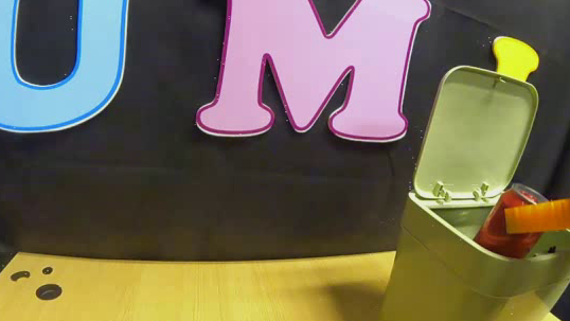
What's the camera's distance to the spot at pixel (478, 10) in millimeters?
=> About 542mm.
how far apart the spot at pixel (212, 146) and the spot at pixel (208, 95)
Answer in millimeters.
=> Estimated: 93mm.
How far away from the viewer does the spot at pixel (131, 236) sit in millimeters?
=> It's roughly 565mm from the lens.
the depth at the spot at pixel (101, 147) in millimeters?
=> Roughly 470mm from the viewpoint.
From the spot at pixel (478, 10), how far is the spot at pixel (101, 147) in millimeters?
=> My estimate is 751mm.
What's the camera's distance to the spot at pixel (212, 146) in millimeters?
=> 521mm or so.
